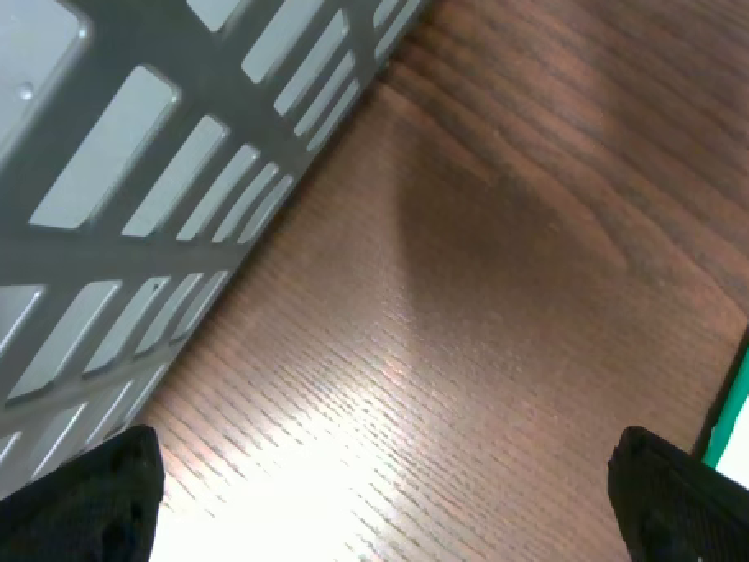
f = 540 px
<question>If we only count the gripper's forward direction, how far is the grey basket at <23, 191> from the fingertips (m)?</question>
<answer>0.009 metres</answer>
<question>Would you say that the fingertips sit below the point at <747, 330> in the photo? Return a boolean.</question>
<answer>true</answer>
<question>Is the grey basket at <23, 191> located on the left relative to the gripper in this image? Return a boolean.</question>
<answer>true</answer>
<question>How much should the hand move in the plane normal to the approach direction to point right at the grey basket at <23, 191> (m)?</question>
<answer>left: 0.056 metres and up: 0.046 metres</answer>
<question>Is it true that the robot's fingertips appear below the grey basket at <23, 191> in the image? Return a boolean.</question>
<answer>true</answer>
